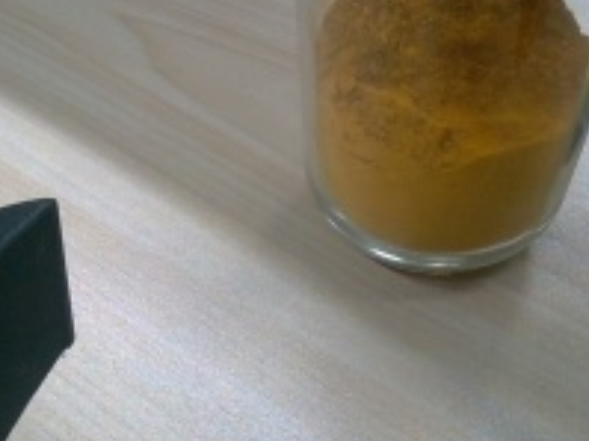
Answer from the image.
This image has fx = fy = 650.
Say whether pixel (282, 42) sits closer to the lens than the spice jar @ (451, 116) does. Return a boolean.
False
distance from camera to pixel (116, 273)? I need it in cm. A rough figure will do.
17 centimeters.
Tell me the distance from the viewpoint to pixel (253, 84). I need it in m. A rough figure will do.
0.23 meters.
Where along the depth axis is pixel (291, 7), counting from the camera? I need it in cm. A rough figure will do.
26 centimeters.
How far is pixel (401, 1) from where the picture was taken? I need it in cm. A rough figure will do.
12 centimeters.
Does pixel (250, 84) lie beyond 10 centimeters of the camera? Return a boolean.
True
